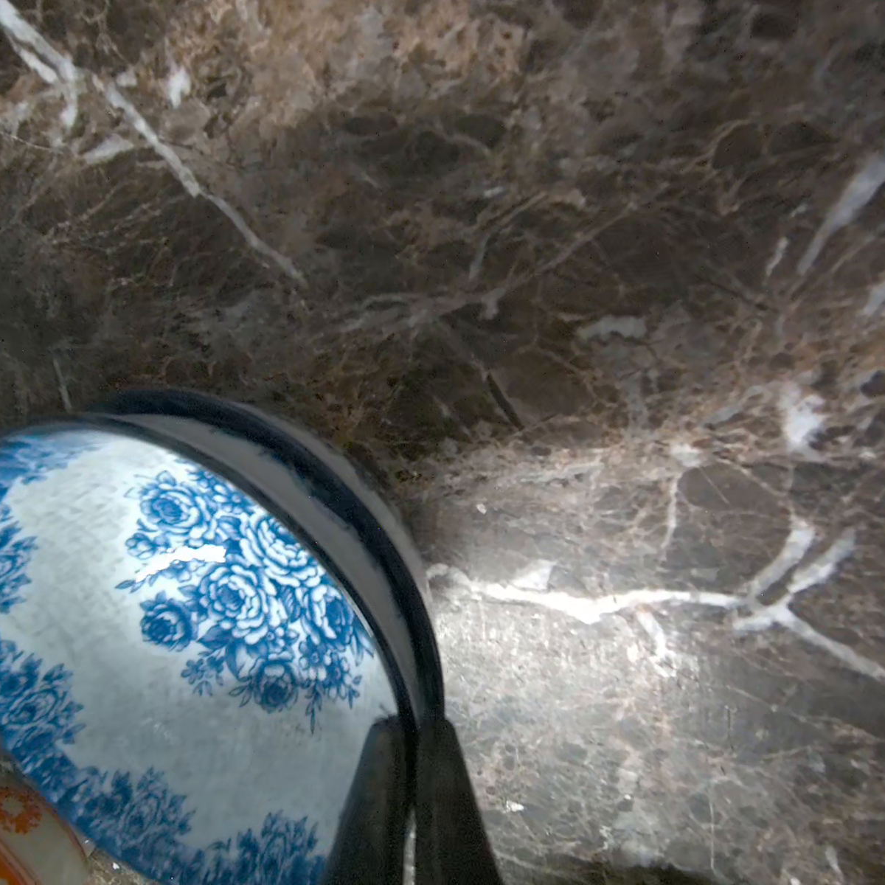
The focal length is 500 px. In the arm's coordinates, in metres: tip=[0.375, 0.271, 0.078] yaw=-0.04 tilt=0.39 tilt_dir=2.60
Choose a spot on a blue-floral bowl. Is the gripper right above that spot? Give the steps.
Blue-floral bowl: pixel (187, 684)
Going straight down, the gripper lands at: (478, 573)
Gap right in the image: about -0.078 m
Gap up in the image: about -0.028 m
Image right, in the arm's axes = (cos(yaw), sin(yaw)) = (cos(-0.04), sin(-0.04)) = (0.999, -0.040)
Image up, in the arm's axes = (-sin(yaw), cos(yaw)) = (0.040, 0.999)
Move = gap right * image right + gap up * image up = -0.078 * (0.999, -0.040) + (-0.028) * (0.040, 0.999) = (-0.079, -0.025) m
Goal = tip + move = (0.375, 0.271) + (-0.079, -0.025) = (0.296, 0.246) m
Length of the move = sqrt((-0.079)^2 + (-0.025)^2) = 0.083 m
Lined up (within 0.02 m)? 0.083 >= 0.02, so no
